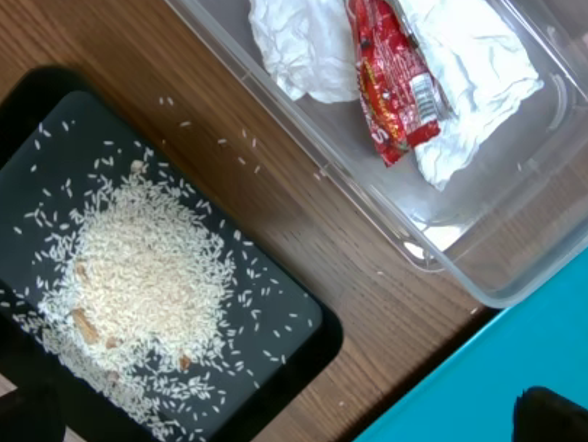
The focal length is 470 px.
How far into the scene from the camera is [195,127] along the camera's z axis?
343 millimetres

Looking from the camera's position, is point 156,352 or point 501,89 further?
point 156,352

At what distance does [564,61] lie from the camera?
1.133 feet

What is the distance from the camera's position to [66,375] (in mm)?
353

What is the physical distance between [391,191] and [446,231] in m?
0.053

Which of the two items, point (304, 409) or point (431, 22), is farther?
point (304, 409)

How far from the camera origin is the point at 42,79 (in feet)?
1.068

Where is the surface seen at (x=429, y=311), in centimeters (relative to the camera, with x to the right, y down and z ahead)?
(10.7, 7.2, 37.0)

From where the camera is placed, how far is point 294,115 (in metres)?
0.330

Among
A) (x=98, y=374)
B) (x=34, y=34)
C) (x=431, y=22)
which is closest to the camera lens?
(x=431, y=22)

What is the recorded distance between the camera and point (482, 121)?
1.105 ft

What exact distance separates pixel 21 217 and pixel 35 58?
11.2 centimetres

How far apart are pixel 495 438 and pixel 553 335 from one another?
9.8 cm

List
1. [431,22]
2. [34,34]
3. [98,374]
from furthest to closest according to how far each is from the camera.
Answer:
[98,374] > [34,34] > [431,22]

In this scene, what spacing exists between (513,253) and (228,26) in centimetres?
26.6

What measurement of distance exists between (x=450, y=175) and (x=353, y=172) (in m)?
0.075

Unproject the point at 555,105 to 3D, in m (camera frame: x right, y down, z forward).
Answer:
(0.194, -0.086, 0.352)

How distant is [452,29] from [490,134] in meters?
0.083

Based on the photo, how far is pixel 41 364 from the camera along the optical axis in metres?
0.347

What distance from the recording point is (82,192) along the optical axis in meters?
0.339

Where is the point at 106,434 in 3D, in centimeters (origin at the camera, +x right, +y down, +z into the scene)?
(-14.3, 16.2, 35.2)

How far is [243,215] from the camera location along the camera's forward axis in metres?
0.352

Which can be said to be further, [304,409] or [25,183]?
[304,409]
